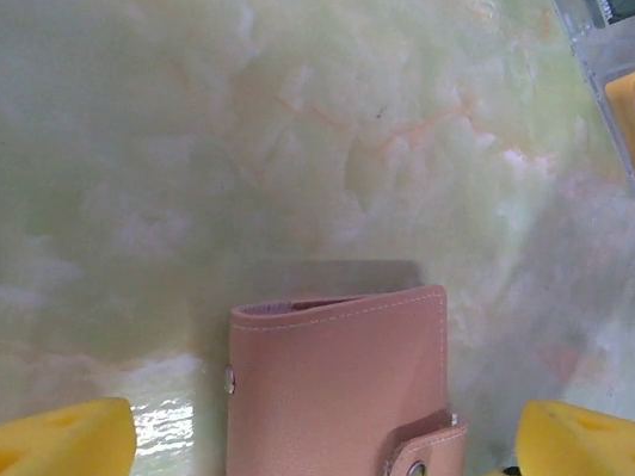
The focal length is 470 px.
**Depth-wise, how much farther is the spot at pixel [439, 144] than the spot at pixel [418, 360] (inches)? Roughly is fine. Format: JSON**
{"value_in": 1}

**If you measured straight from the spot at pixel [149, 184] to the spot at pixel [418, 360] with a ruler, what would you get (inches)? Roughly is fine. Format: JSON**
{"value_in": 3}

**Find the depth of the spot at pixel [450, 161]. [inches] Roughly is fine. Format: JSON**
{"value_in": 6}

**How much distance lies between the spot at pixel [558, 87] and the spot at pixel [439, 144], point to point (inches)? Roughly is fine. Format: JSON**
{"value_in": 3}

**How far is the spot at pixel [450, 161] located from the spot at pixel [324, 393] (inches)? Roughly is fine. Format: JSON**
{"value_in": 4}

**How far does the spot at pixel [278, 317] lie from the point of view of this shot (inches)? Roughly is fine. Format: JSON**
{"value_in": 4}

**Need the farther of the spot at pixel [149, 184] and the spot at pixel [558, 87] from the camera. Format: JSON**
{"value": "spot at pixel [558, 87]"}

